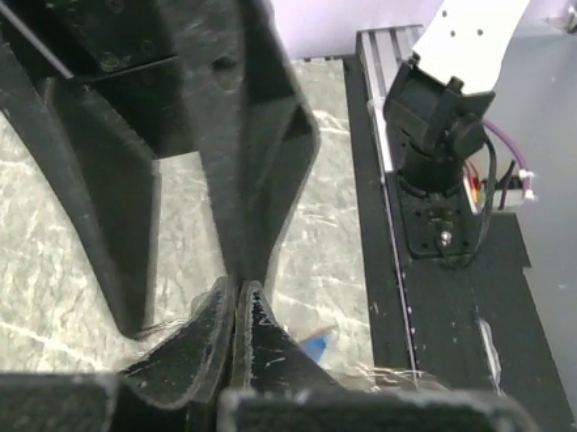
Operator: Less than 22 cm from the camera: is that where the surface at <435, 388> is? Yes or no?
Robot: no
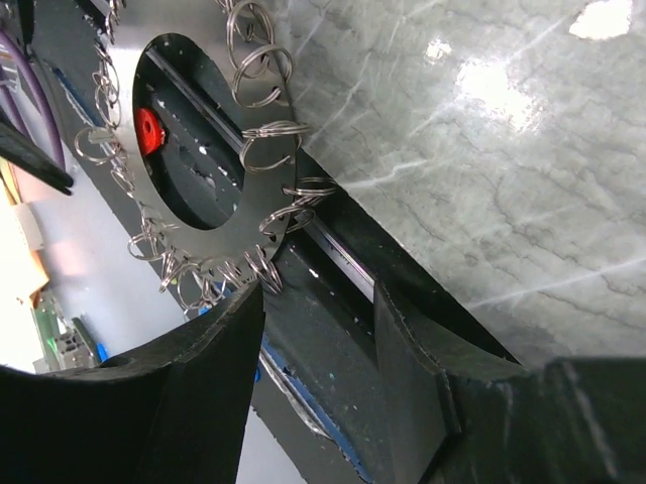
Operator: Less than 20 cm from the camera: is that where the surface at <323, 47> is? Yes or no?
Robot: yes
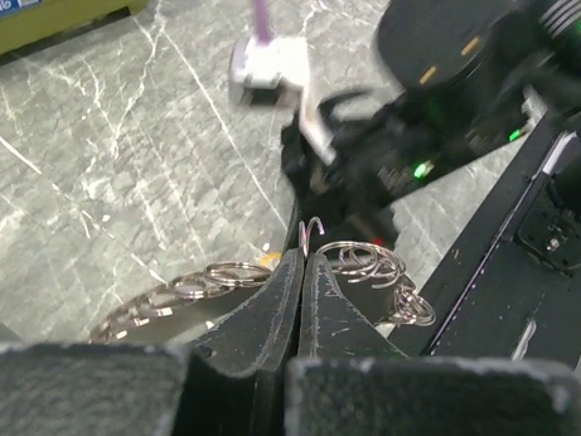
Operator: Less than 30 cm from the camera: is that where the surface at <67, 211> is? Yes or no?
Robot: no
